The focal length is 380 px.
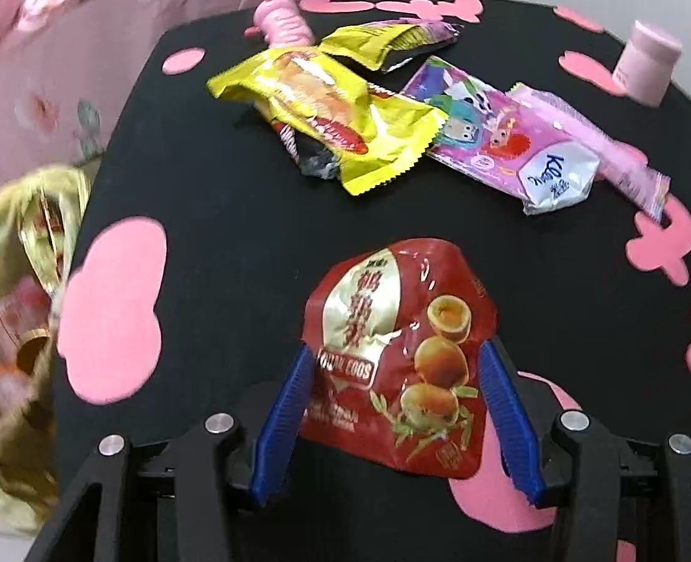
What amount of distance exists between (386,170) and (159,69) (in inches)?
9.56

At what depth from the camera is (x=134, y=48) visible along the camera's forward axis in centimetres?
40.0

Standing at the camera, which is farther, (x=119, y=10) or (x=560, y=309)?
(x=119, y=10)

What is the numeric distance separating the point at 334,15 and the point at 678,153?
12.85 inches

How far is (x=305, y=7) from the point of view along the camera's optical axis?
317 mm

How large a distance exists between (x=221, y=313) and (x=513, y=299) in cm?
11.4

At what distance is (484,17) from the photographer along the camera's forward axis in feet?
1.00

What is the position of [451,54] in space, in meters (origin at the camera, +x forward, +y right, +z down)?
(0.251, 0.078, -0.176)

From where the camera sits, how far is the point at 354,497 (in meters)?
0.11

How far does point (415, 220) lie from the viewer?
162 millimetres

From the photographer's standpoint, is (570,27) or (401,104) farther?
(570,27)

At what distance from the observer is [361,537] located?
0.10m

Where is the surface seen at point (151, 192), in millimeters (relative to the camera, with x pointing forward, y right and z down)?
(181, -105, -45)

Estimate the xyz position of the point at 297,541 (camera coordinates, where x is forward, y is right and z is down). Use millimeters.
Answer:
(99, -18, 82)

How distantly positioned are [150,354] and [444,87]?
194 mm

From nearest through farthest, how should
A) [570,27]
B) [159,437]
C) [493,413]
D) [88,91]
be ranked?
[493,413]
[159,437]
[570,27]
[88,91]

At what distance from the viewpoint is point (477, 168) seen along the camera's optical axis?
0.17m

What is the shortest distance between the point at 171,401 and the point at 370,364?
0.244 ft

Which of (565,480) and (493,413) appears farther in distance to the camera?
(493,413)

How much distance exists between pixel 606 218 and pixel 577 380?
9.3cm

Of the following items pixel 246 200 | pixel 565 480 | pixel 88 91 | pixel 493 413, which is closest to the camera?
pixel 565 480

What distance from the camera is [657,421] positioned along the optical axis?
107mm

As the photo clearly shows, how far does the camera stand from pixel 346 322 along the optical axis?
0.12 meters
